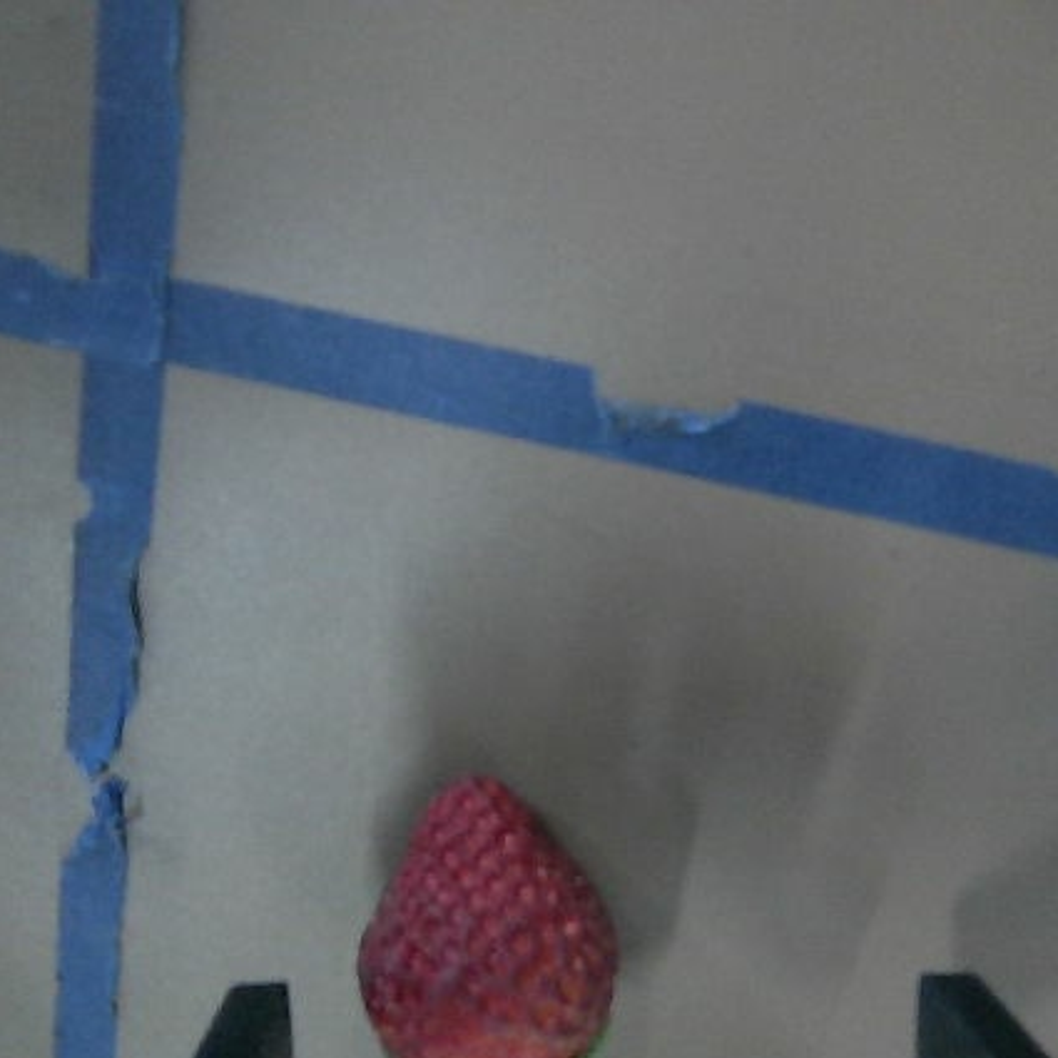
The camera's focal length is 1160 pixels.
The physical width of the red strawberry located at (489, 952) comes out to 0.030 m.
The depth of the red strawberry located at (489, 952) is 0.131 m.
